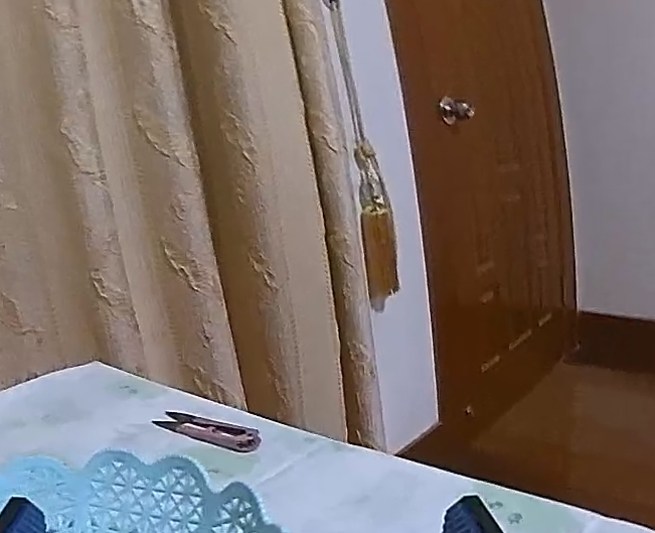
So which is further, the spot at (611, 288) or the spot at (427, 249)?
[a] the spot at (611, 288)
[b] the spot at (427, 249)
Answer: a
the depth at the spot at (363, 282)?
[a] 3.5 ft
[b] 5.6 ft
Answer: a
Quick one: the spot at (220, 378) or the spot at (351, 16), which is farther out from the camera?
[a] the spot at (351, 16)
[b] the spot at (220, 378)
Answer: a
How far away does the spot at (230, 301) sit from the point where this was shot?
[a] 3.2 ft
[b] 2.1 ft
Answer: a
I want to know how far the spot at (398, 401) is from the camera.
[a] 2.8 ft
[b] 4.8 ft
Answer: b
